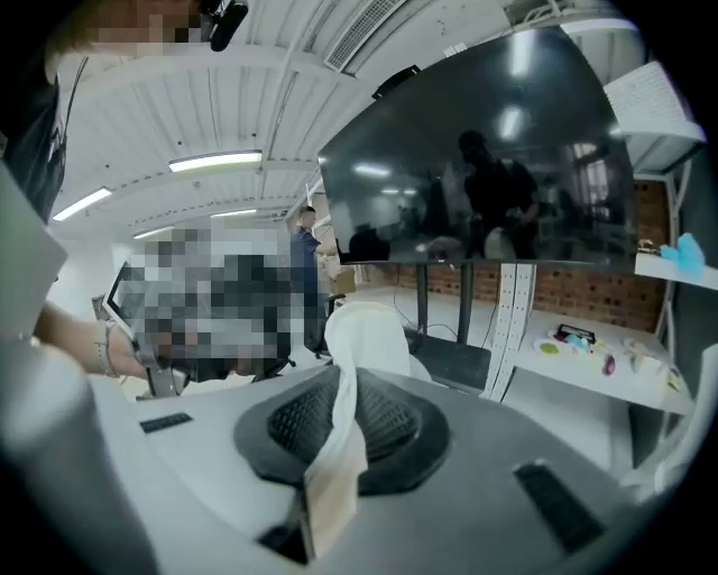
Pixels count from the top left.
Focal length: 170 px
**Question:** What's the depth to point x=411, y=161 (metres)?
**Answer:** Point x=411, y=161 sits about 0.507 metres away.

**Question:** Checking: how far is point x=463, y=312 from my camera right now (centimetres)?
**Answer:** I'd say 64.4 centimetres.

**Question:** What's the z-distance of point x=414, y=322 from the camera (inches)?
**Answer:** 40.5 inches.

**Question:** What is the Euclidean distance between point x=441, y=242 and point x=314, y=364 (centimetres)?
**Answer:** Approximately 161.1 centimetres.

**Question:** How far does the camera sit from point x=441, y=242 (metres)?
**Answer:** It's 0.530 metres away.

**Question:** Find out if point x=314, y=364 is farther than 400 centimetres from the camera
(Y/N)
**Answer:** N.

